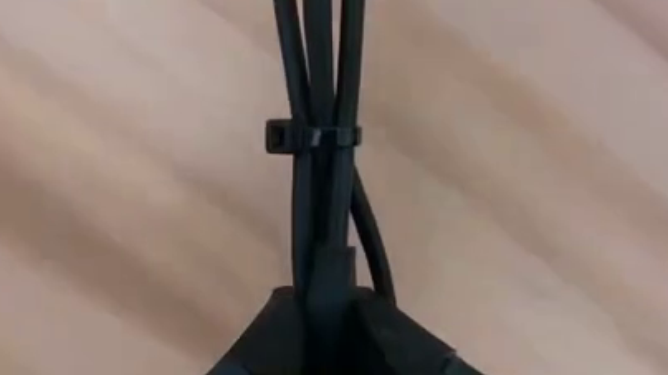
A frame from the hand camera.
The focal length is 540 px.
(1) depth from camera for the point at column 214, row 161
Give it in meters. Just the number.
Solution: 0.140
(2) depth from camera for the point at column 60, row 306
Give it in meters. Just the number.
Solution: 0.145
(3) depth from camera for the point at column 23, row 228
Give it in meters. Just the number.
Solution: 0.142
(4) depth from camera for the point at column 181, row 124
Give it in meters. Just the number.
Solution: 0.139
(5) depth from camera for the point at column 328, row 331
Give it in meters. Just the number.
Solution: 0.095
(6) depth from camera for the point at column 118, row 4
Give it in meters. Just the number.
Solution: 0.134
